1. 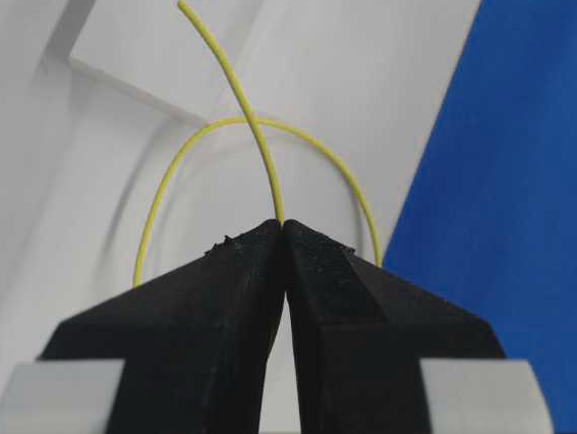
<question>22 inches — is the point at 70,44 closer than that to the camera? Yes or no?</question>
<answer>yes</answer>
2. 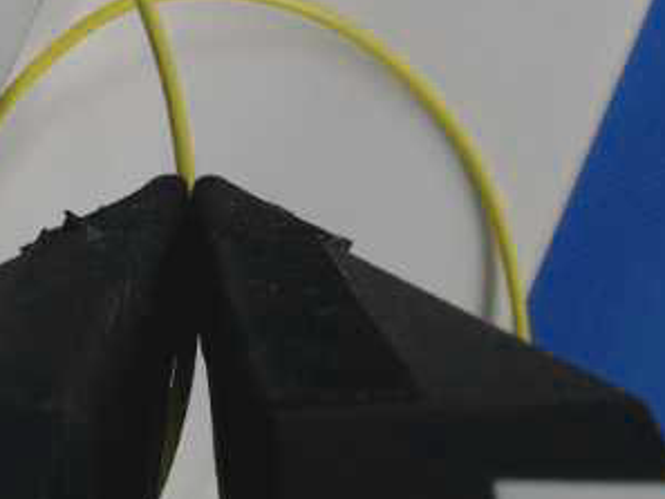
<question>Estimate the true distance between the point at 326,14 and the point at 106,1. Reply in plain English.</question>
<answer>The direct distance between the point at 326,14 and the point at 106,1 works out to 1.3 inches.</answer>
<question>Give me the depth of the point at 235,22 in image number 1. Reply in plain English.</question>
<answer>Looking through the camera, the point at 235,22 in image number 1 is about 9.5 inches away.</answer>
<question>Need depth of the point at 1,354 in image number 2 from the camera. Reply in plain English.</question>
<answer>The camera depth at the point at 1,354 in image number 2 is 3.4 inches.</answer>
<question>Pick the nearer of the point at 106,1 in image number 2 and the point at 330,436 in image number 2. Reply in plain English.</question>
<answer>Weighing the point at 106,1 in image number 2 against the point at 330,436 in image number 2 for camera distance, the nearer is the point at 330,436 in image number 2.</answer>
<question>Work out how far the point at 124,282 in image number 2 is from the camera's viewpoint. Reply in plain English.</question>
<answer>The point at 124,282 in image number 2 sits 4.3 inches from the camera.</answer>
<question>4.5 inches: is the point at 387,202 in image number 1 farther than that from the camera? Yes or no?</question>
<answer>yes</answer>
